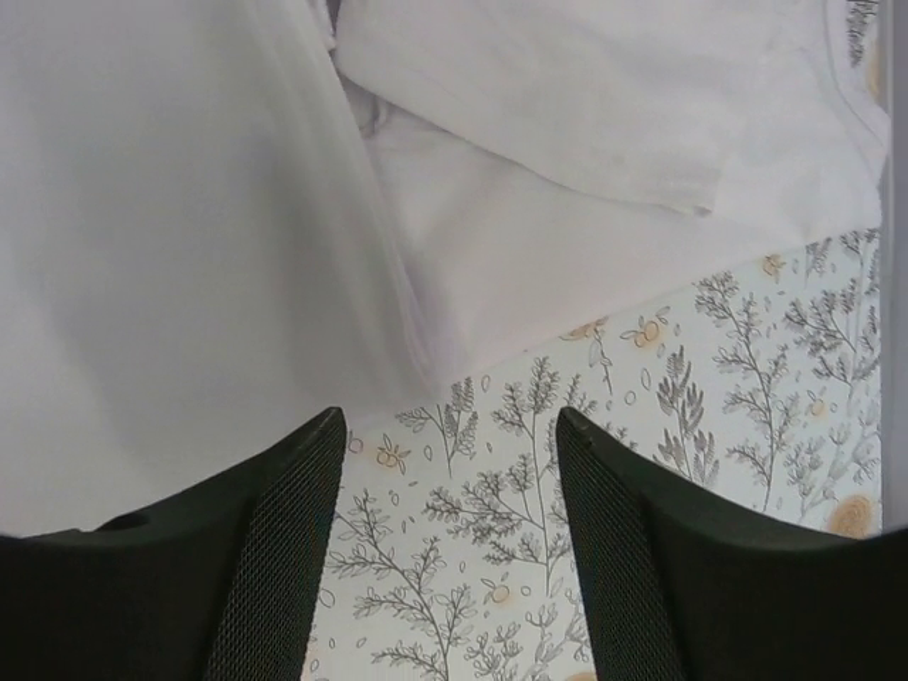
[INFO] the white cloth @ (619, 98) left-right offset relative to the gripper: Right 6.5 cm
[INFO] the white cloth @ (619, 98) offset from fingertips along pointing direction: 13.2 cm
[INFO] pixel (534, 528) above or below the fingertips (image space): Below
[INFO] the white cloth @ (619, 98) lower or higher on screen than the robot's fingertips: Higher
